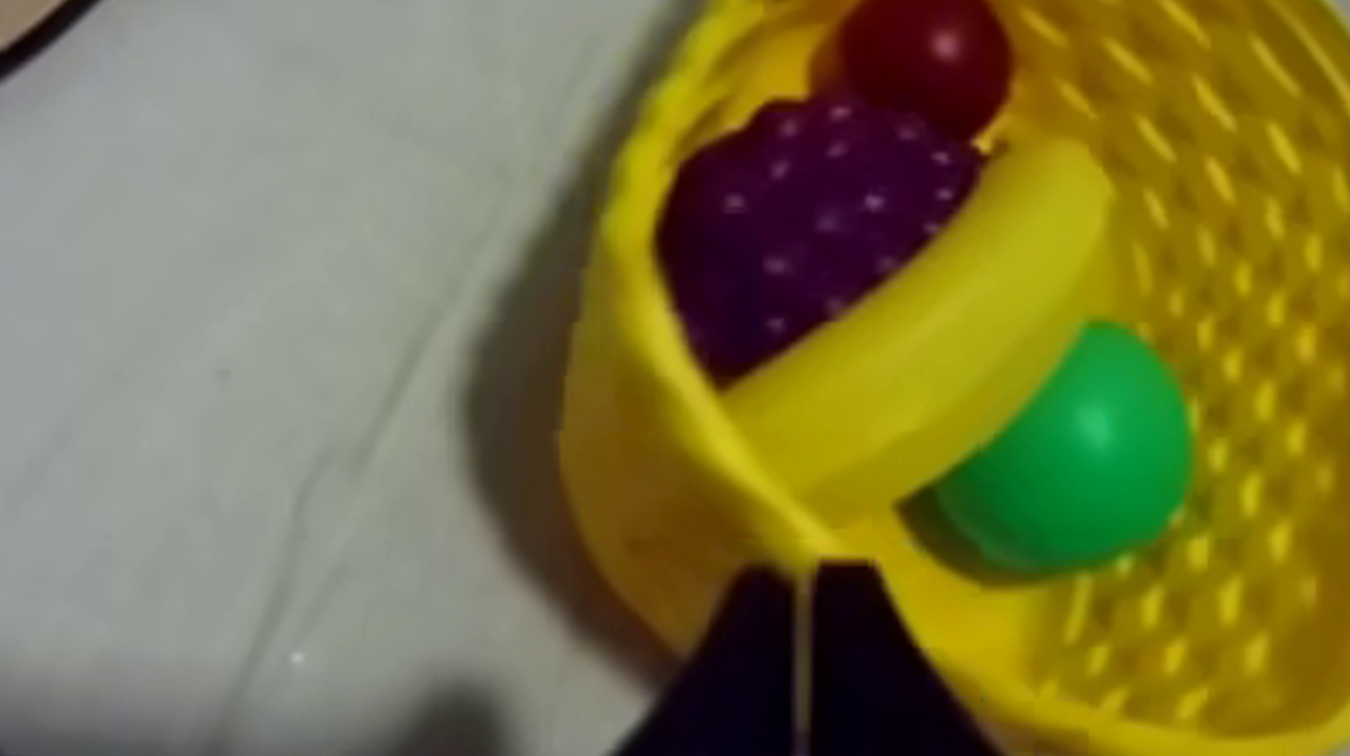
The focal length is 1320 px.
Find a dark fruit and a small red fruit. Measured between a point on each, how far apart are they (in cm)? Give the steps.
Dark fruit: at (829, 188), depth: about 28.7 cm
Small red fruit: at (924, 35), depth: about 33.2 cm
Offset in the image plane: about 5.0 cm
Depth offset = 33.2 - 28.7 = 4.5 cm
Straight-line distance = sqrt(offset in the image plane^2 + depth offset^2) = sqrt(5.0^2 + 4.5^2) = 6.7 cm
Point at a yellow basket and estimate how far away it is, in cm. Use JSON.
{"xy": [1192, 659], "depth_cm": 28.9}
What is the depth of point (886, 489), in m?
0.265
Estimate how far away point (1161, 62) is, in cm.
35.7
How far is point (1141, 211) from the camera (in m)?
0.379
